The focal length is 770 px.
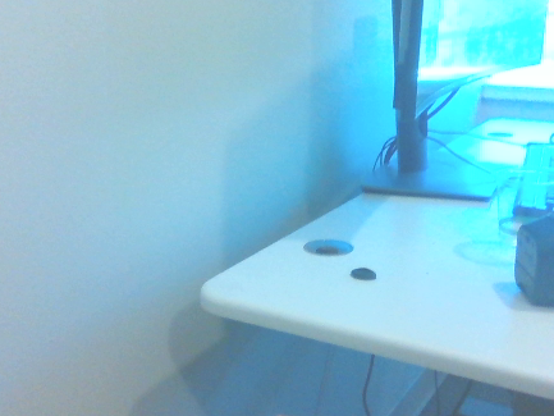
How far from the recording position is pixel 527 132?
6.103 ft

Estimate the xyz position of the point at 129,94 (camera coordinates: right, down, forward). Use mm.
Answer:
(-167, -129, 872)

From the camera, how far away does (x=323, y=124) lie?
1351 millimetres

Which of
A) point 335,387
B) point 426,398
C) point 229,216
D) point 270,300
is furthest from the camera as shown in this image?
point 426,398

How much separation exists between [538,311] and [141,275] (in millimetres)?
459

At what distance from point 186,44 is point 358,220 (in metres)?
0.392

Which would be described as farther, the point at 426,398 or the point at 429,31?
the point at 426,398

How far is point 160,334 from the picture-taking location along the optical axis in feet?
3.293

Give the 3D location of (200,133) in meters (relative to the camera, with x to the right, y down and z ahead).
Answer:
(-0.101, -0.098, 1.011)

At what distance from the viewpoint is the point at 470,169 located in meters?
1.456

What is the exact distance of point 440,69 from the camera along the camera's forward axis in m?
1.147

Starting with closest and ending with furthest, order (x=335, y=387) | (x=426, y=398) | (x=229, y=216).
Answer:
(x=229, y=216) → (x=335, y=387) → (x=426, y=398)

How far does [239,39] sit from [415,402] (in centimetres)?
133.2

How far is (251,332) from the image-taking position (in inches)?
48.32

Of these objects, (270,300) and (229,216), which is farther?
(229,216)

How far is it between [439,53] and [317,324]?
1.651 ft

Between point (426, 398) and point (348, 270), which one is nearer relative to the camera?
point (348, 270)

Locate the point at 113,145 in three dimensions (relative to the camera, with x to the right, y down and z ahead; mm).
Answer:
(-183, -70, 862)

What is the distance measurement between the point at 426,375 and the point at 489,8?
113.9 centimetres

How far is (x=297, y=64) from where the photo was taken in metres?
1.225

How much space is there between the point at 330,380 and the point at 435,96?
0.668m

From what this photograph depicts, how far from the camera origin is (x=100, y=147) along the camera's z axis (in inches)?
33.19

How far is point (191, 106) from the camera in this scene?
3.226 feet
